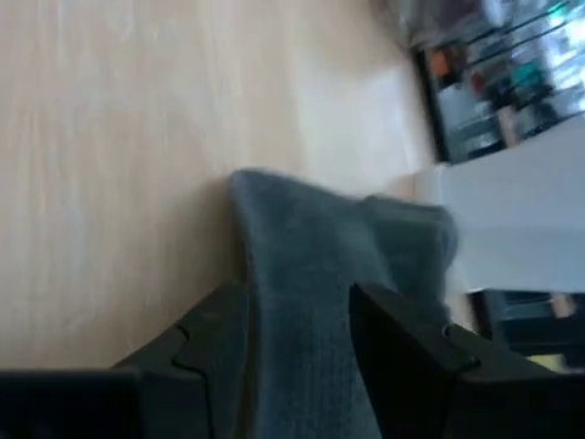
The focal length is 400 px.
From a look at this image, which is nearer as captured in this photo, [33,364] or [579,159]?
[33,364]

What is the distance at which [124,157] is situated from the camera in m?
0.108

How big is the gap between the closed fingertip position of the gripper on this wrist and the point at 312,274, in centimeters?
3.0

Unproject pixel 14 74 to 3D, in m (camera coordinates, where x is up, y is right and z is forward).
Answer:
(0.034, -0.065, 0.086)

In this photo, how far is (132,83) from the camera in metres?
0.115

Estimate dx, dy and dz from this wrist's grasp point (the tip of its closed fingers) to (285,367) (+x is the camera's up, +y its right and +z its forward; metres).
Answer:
(-0.026, -0.004, 0.013)

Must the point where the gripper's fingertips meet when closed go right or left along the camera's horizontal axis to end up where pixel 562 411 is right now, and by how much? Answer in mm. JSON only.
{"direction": "right", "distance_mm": 26}

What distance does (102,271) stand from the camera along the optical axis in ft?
0.315

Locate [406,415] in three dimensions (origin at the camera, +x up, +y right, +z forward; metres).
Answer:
(-0.037, 0.021, 0.075)

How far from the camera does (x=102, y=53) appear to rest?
108 mm

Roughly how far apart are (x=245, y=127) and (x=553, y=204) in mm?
267

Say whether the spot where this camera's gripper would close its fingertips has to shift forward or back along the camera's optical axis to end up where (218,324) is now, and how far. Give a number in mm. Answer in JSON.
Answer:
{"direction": "back", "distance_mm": 37}

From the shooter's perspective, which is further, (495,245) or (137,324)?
(495,245)

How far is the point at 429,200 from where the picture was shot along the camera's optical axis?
0.348 metres

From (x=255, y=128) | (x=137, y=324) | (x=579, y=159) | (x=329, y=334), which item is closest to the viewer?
(x=137, y=324)

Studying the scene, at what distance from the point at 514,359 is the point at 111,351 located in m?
0.086

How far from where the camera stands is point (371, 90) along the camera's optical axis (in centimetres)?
30.7

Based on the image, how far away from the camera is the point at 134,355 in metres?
0.061

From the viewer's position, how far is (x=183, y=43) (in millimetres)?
137

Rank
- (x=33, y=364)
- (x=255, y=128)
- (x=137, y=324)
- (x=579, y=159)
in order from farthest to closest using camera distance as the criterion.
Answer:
1. (x=579, y=159)
2. (x=255, y=128)
3. (x=137, y=324)
4. (x=33, y=364)

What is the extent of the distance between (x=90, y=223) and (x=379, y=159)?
230mm

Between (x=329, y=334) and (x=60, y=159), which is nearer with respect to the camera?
(x=60, y=159)

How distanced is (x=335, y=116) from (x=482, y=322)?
0.309 m

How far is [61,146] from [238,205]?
2.21 inches

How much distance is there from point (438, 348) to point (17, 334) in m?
0.082

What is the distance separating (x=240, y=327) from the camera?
0.083 meters

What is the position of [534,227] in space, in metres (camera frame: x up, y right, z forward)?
(-0.006, 0.186, 0.318)
